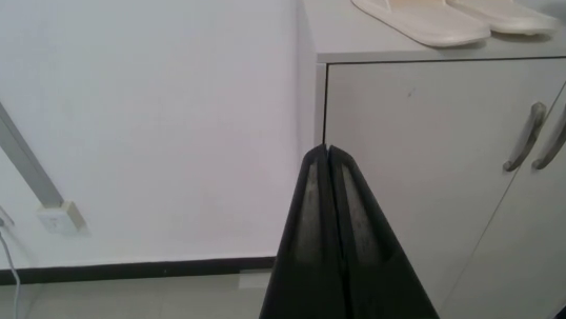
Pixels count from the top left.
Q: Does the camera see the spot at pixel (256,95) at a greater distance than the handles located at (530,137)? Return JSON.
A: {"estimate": true}
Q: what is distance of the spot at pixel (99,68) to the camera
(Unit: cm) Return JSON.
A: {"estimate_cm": 51.3}
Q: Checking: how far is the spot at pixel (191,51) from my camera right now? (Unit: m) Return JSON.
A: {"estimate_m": 0.502}
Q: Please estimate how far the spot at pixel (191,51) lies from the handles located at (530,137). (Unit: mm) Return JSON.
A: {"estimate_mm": 430}
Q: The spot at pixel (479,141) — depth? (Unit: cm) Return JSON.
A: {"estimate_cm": 32.9}
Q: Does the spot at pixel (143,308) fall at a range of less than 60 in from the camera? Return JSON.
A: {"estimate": true}
